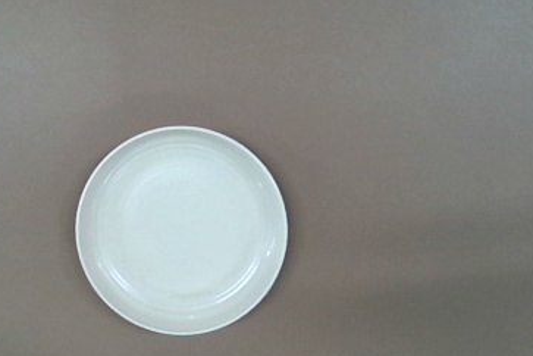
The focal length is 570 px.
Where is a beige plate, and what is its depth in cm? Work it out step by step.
Pixel: (179, 228)
Edges: (75, 231), (288, 231)
Size in pixels = 288 - 75 = 213 px
Real size ≈ 20.0 cm
Distance from the camera = focal length × real size / size in pixels = 570 × 20.0 / 213 = 53.5 cm
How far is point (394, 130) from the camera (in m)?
0.536
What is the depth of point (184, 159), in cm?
54.2
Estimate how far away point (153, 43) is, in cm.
53.5
